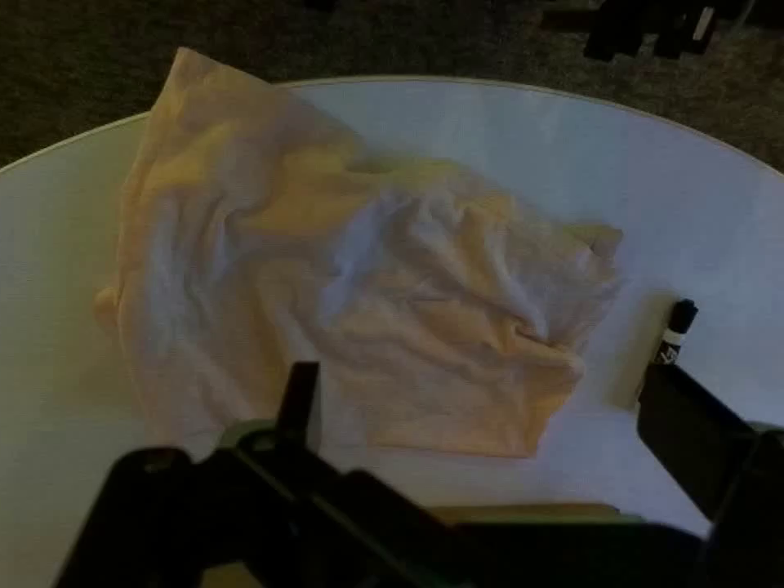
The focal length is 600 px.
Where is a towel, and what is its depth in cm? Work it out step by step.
Position in the image: (328, 251)
Endpoints: (122, 221), (559, 406)
Size in pixels = sqrt((559 - 122)^2 + (406 - 221)^2) = 475 px
Actual size: about 39.9 cm
Depth = focal length * actual size / size in pixels = 600 * 39.9 / 475 = 50.4 cm
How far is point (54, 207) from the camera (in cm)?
43.4
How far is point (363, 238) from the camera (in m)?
0.462
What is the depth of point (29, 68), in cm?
110.2
